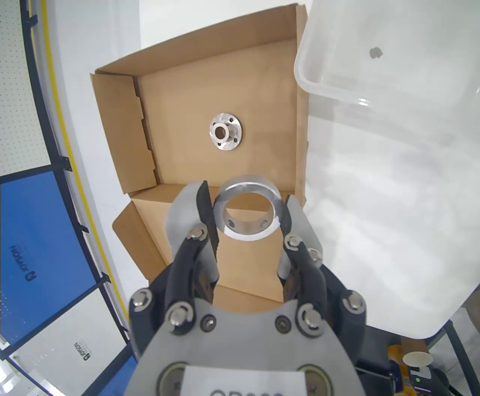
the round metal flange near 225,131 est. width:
0.051 metres.
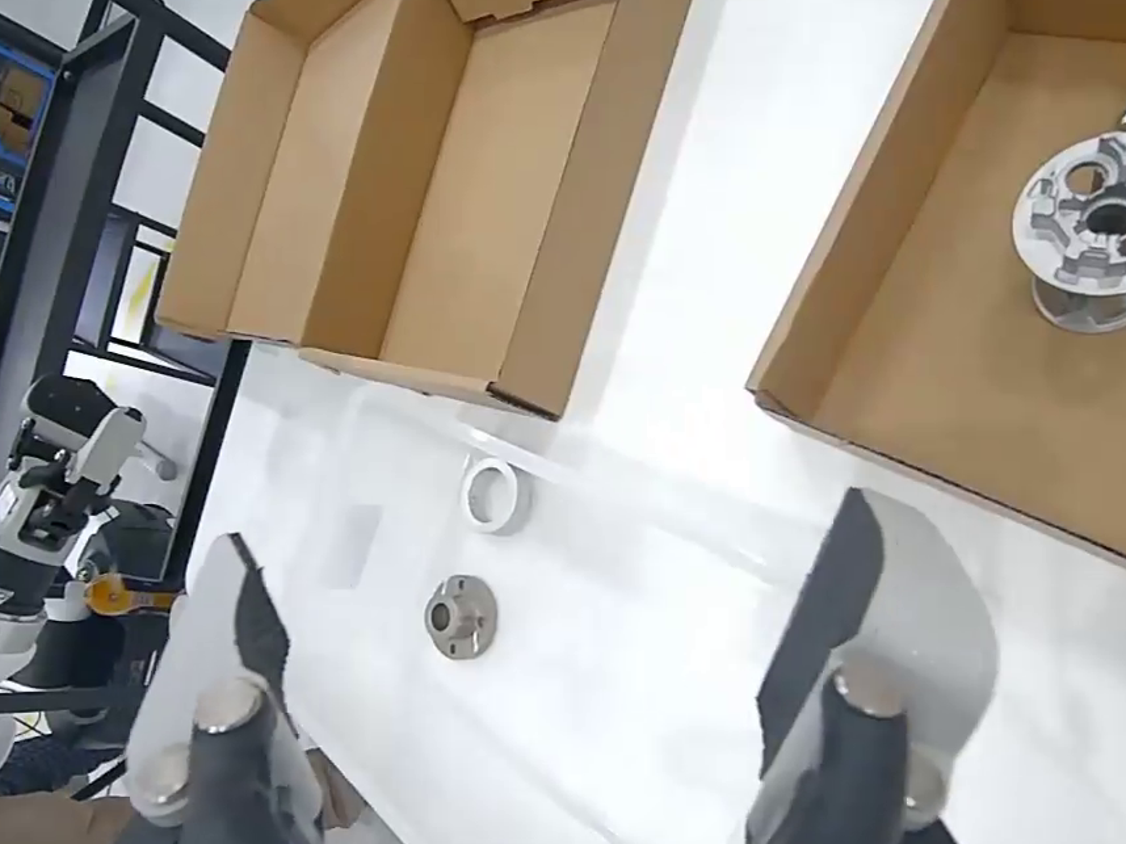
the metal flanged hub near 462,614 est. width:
0.048 metres.
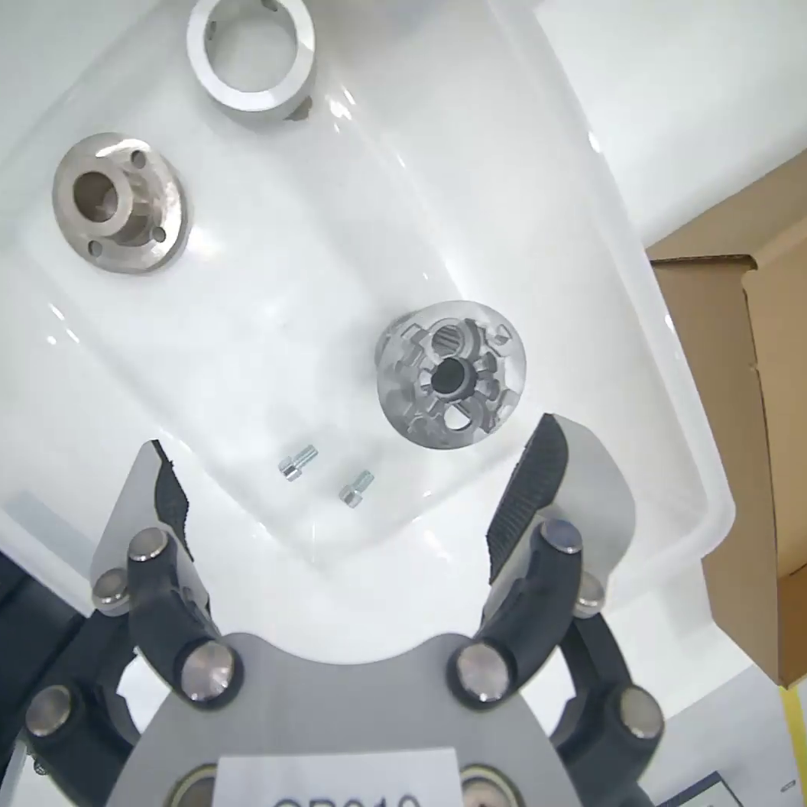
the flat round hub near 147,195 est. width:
0.054 metres.
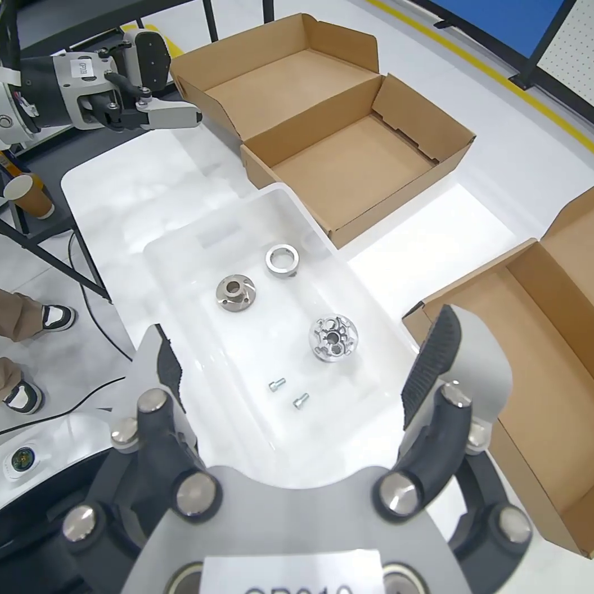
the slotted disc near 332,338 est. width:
0.061 metres.
